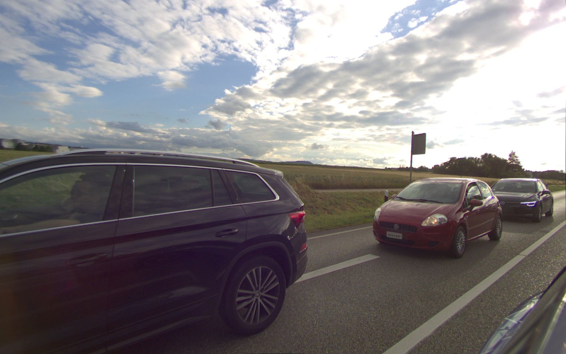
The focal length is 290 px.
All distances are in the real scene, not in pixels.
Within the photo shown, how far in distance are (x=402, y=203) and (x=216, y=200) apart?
4626 mm

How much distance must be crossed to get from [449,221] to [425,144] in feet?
33.7

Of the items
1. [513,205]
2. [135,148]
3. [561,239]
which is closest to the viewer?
[135,148]

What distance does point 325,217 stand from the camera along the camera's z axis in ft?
34.1

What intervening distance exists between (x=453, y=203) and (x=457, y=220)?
379mm

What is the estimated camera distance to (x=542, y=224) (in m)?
8.98

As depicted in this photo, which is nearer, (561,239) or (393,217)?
(393,217)

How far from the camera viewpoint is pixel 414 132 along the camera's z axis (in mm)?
14945

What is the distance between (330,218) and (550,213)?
9164 millimetres

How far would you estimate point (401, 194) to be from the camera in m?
6.88

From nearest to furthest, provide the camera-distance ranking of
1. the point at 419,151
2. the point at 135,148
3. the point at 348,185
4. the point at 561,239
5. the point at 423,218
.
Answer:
1. the point at 135,148
2. the point at 423,218
3. the point at 561,239
4. the point at 419,151
5. the point at 348,185

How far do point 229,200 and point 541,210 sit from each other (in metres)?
11.6

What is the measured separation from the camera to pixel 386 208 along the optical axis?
6.10 meters

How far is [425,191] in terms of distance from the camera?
7486 mm

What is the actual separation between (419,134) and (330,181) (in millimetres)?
7496

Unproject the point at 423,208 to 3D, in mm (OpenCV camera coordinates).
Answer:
(2780, 649, 5631)

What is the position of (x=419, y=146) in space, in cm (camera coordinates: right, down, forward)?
(712, -134, 1486)

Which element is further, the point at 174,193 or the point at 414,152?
the point at 414,152

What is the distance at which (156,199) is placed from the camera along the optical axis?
7.68ft

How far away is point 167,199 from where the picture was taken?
2435 mm

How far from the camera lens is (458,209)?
5.50m

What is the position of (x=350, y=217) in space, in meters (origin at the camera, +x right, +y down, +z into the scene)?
(2.57, 1.51, 10.48)

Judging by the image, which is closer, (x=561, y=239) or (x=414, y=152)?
(x=561, y=239)
